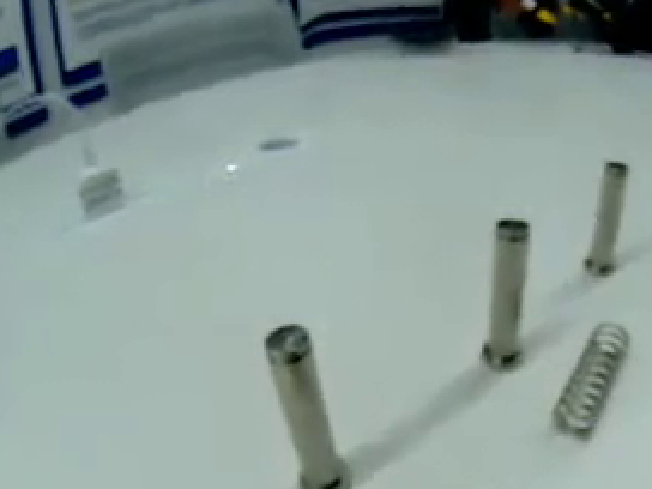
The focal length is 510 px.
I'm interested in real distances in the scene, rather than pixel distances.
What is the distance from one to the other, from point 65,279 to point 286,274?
164 mm

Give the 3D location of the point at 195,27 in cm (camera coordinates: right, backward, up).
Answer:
(-28.4, -95.8, 45.0)

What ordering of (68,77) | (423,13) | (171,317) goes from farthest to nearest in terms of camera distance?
(423,13) → (68,77) → (171,317)

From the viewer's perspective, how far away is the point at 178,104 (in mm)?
845

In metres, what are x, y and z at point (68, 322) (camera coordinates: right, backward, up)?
(-0.150, -0.264, -0.034)

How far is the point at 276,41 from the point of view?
3.464 ft

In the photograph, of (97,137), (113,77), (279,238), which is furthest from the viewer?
(113,77)

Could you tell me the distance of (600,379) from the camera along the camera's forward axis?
0.513ft

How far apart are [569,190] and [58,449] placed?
0.338m

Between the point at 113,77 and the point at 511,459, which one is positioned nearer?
the point at 511,459

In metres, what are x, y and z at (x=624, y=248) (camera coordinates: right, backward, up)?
(0.164, -0.249, 0.004)

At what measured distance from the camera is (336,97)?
664 mm

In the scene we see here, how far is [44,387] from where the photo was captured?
21.7 centimetres

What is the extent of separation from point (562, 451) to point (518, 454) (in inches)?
0.58

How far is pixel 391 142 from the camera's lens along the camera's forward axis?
45.0 centimetres

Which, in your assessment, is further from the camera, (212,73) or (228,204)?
(212,73)

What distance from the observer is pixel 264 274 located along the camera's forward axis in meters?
0.268

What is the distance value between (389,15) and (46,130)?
1.642 m

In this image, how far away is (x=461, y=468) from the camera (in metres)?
0.143

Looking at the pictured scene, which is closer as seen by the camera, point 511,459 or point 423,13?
point 511,459

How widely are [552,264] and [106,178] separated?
0.331 m

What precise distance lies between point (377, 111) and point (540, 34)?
1177 millimetres

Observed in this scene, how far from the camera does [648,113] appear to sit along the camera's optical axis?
54.6cm
